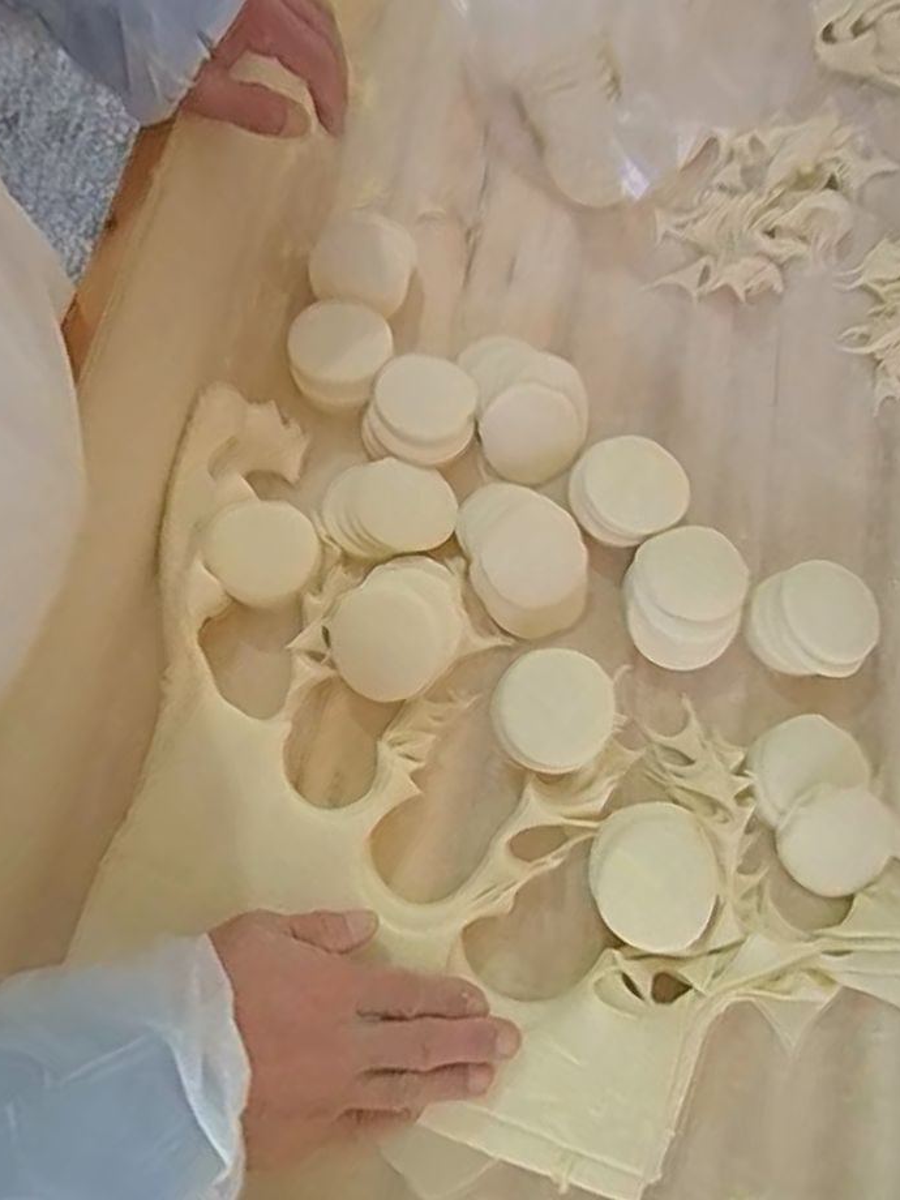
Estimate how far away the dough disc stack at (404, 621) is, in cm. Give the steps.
Edge pixels: (396, 560), (396, 702)
True span ≈ 7.8 cm
Span in pixels = 702 - 560 = 142 px
Focal length ≈ 800 px
Distance from the camera = focal length * true span / span in pixels = 800 * 7.8 / 142 = 43.9 cm
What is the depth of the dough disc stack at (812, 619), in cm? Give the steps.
Edge pixels: (745, 619), (880, 618)
True span ≈ 7.7 cm
Span in pixels = sqrt((880 - 745)^2 + (619 - 618)^2) = 135 px
Distance from the camera = focal length * true span / span in pixels = 800 * 7.7 / 135 = 45.6 cm
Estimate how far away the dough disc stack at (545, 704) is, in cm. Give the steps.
Edge pixels: (489, 711), (617, 711)
True span ≈ 6.9 cm
Span in pixels = 617 - 489 = 128 px
Distance from the camera = focal length * true span / span in pixels = 800 * 6.9 / 128 = 43.1 cm
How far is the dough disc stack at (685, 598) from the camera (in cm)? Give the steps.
Edge pixels: (685, 525), (685, 672)
True span ≈ 8.3 cm
Span in pixels = 672 - 525 = 147 px
Distance from the camera = focal length * true span / span in pixels = 800 * 8.3 / 147 = 45.2 cm
